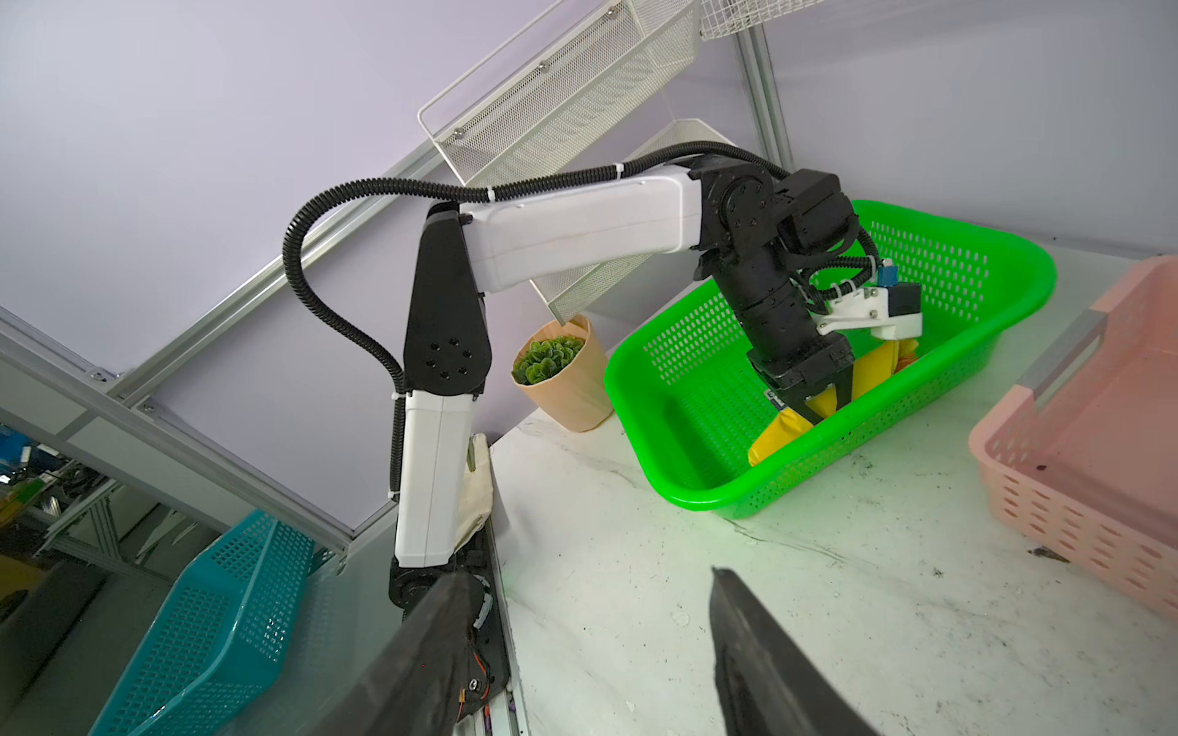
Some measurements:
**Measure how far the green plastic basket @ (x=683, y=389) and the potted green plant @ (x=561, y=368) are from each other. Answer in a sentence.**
In the real scene, the green plastic basket @ (x=683, y=389) and the potted green plant @ (x=561, y=368) are separated by 17.3 cm, point to point.

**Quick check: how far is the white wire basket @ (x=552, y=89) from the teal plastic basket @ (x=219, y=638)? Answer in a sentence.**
Measured in 3D, the distance from the white wire basket @ (x=552, y=89) to the teal plastic basket @ (x=219, y=638) is 102.9 cm.

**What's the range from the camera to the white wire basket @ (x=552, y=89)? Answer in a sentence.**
Relative to the camera, the white wire basket @ (x=552, y=89) sits at a depth of 56.3 cm.

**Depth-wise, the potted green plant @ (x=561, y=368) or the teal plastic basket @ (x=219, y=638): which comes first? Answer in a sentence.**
The potted green plant @ (x=561, y=368) and the teal plastic basket @ (x=219, y=638) differ in depth, and the closer of them is the potted green plant.

